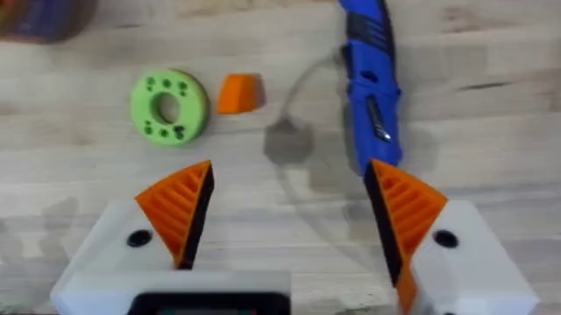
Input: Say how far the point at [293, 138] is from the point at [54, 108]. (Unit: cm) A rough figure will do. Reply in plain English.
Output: Measured point to point, the point at [293, 138] and the point at [54, 108] are 31 cm apart.
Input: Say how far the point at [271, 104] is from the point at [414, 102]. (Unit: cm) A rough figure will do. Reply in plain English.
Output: Measured point to point, the point at [271, 104] and the point at [414, 102] are 16 cm apart.
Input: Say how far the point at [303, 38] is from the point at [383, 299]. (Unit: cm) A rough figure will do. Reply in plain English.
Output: Measured point to point, the point at [303, 38] and the point at [383, 299] are 34 cm apart.
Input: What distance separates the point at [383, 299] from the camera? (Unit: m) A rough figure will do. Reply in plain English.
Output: The z-distance from the camera to the point at [383, 299] is 0.41 m.
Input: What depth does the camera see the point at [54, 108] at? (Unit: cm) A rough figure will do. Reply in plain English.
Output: From the lens, the point at [54, 108] is about 41 cm away.
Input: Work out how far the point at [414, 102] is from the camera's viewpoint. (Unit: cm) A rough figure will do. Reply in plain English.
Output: The camera is separated from the point at [414, 102] by 36 cm.
